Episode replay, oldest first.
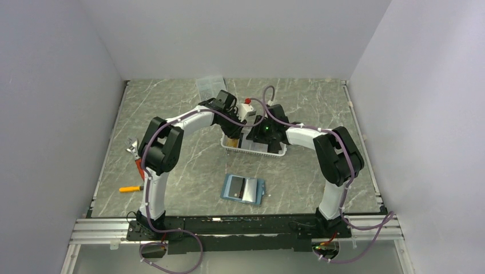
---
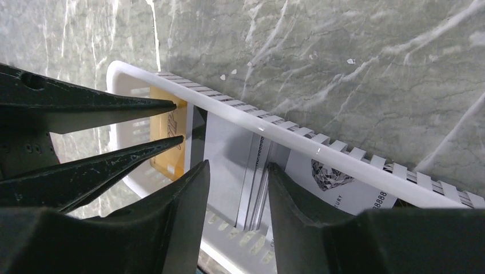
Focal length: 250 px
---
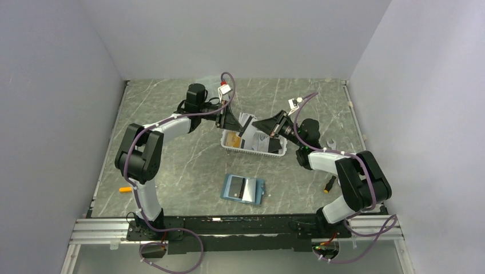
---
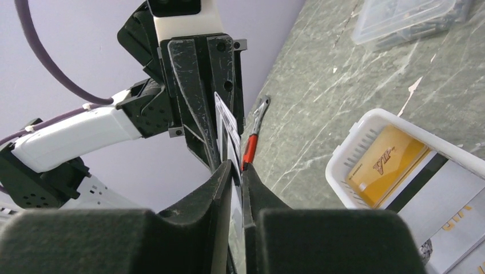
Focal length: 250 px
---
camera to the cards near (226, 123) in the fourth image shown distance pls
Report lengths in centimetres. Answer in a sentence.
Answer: From the lens, the cards near (226, 123) in the fourth image shown is about 16.2 cm away.
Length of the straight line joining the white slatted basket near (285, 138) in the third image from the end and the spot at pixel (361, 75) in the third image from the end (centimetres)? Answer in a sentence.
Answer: The real-world distance between the white slatted basket near (285, 138) in the third image from the end and the spot at pixel (361, 75) in the third image from the end is approximately 5.2 cm.
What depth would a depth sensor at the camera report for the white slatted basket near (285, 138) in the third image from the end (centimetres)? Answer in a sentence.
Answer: Relative to the camera, the white slatted basket near (285, 138) in the third image from the end sits at a depth of 10.7 cm.
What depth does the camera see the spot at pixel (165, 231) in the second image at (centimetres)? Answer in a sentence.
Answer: The spot at pixel (165, 231) in the second image lies at roughly 6.8 cm from the camera.
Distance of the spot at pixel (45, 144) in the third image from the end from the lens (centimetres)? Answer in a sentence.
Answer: The spot at pixel (45, 144) in the third image from the end sits 14.7 cm from the camera.
